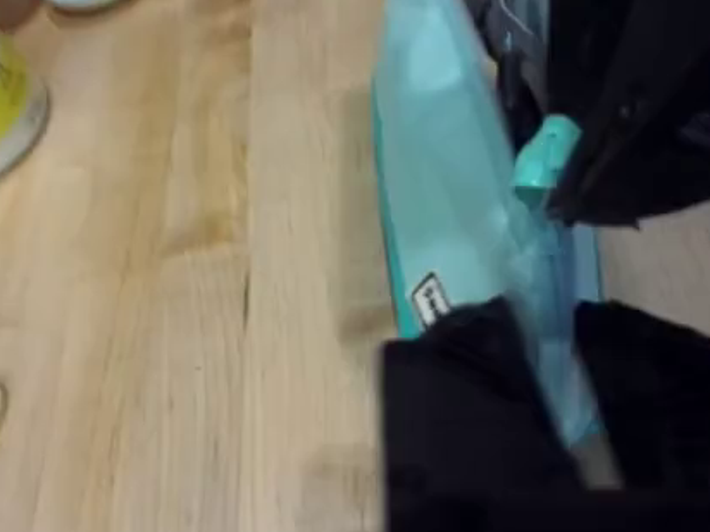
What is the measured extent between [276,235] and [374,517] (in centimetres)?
14.6

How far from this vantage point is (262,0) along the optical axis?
413mm

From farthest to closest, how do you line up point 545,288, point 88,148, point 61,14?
point 61,14 → point 88,148 → point 545,288

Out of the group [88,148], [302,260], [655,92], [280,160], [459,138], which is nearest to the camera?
[655,92]

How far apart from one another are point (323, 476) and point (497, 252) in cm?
12.7

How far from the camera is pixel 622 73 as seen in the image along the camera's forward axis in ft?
0.311

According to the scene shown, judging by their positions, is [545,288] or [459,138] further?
[459,138]

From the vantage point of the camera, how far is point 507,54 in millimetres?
291

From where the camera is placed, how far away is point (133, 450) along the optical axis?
0.934 ft

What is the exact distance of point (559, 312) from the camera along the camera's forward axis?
187mm

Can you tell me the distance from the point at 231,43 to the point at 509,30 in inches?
7.26

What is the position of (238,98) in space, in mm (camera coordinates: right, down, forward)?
(-68, -98, 376)

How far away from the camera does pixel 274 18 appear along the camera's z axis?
0.404m

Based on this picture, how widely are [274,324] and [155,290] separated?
67mm

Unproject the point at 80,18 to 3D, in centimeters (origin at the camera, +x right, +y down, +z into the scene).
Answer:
(-18.5, -16.8, 44.0)

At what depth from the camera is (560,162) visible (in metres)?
0.143

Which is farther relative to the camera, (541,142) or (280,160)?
(280,160)

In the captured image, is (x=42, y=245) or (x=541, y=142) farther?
(x=42, y=245)

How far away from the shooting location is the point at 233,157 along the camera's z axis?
0.354m

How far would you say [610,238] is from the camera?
0.286m

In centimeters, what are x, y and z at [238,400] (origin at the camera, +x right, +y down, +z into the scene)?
(-5.2, 6.0, 28.6)

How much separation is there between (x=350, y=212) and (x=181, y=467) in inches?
5.61

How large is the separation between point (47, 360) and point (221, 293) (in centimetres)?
8.9
